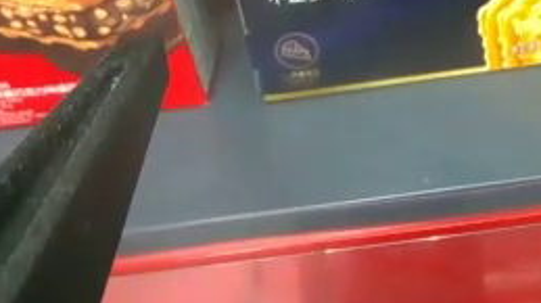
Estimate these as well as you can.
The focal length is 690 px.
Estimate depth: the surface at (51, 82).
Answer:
9.7 in
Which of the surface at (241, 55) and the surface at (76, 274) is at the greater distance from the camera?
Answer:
the surface at (241, 55)
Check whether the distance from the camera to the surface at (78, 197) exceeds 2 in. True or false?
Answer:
true
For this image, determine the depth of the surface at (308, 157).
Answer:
9.1 in
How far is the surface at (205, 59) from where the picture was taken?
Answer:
10.3 in
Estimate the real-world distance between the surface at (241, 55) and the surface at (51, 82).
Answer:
2.9 in
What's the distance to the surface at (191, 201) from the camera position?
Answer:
9.0 in
